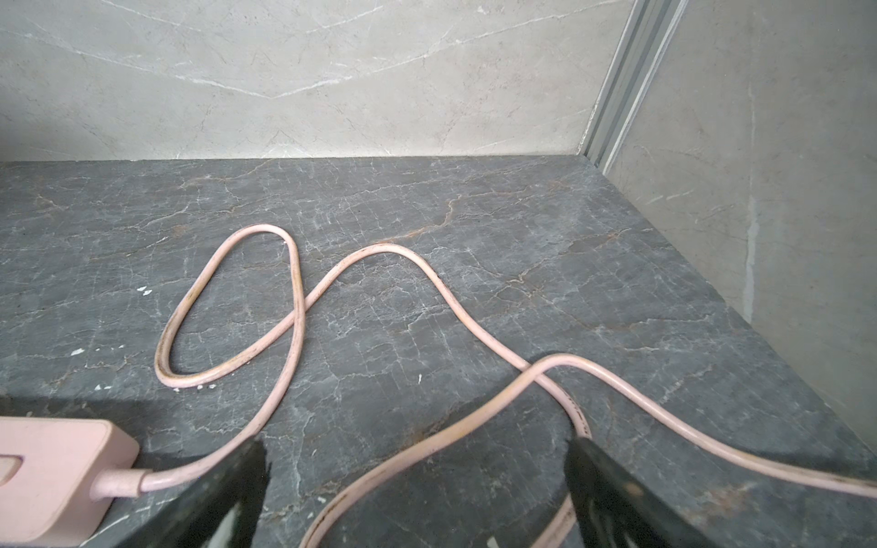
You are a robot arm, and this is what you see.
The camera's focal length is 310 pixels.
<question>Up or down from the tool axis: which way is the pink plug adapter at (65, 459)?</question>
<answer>down</answer>
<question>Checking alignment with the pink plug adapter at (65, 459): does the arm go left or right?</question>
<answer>left</answer>
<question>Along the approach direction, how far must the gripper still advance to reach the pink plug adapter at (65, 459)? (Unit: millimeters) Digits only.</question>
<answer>27</answer>
